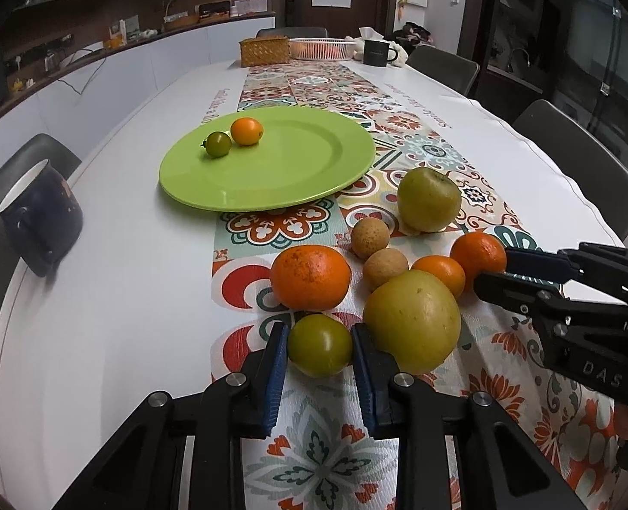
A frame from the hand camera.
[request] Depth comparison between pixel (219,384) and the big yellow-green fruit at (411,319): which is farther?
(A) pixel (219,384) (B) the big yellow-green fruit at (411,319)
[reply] (B)
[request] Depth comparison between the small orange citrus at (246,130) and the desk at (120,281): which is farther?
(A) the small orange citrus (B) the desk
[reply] (A)
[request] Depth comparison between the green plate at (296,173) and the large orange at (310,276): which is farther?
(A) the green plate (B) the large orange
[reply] (A)
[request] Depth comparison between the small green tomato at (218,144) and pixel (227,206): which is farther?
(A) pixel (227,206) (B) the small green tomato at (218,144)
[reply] (B)
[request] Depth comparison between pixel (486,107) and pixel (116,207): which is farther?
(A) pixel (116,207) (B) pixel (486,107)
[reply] (B)
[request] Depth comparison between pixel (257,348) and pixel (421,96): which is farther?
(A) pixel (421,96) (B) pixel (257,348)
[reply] (A)
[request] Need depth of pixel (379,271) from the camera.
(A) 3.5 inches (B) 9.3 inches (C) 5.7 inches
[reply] (C)
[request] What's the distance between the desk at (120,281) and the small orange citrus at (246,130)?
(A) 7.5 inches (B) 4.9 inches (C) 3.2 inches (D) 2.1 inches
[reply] (A)
